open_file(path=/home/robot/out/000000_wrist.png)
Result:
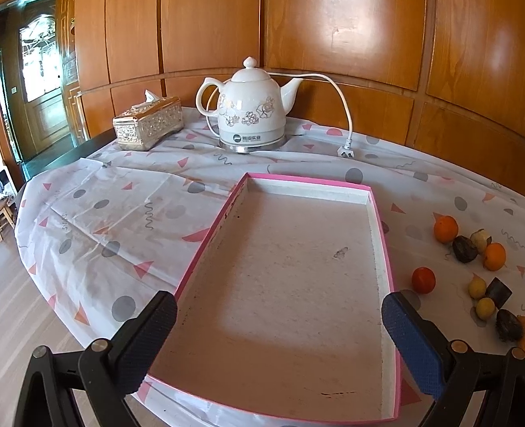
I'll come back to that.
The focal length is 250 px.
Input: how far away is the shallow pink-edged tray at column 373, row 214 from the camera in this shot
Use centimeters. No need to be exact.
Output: 30 centimetres
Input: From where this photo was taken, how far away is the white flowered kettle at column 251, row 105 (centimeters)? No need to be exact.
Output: 45 centimetres
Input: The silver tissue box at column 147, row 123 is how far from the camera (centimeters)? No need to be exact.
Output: 54 centimetres
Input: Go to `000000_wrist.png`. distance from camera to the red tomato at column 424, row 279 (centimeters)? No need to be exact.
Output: 21 centimetres
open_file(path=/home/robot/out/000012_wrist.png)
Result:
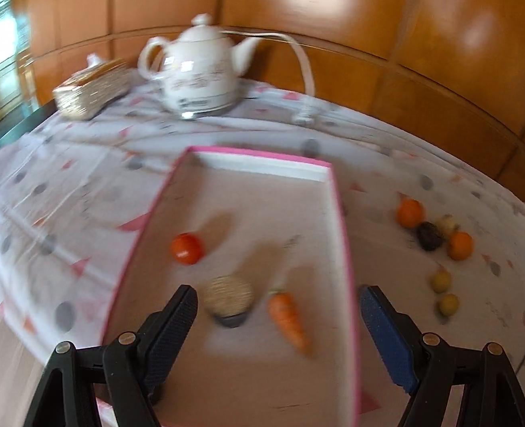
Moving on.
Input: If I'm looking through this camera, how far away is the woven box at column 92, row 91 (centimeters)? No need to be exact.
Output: 40 centimetres
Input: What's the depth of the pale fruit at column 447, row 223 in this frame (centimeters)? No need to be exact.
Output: 28 centimetres
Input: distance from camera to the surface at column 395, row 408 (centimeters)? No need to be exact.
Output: 14 centimetres
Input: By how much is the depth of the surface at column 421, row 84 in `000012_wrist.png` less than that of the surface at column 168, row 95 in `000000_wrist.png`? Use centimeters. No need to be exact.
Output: 36 centimetres
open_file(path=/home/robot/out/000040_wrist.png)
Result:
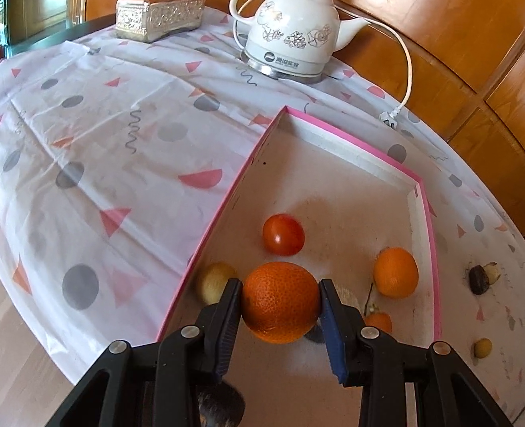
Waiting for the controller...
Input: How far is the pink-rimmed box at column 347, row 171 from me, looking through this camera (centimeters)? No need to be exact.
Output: 26 centimetres
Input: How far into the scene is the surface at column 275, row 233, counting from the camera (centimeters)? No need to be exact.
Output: 16 centimetres
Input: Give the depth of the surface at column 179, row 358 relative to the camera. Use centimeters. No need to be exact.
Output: 6 centimetres
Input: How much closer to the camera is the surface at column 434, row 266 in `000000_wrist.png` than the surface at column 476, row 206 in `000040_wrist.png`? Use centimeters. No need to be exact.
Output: 7 centimetres
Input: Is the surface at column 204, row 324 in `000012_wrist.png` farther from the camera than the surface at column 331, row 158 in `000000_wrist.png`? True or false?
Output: False
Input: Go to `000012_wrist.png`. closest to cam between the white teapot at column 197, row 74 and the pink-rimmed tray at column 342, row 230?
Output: The pink-rimmed tray
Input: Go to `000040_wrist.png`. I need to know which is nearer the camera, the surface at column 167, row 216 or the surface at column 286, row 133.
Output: The surface at column 167, row 216
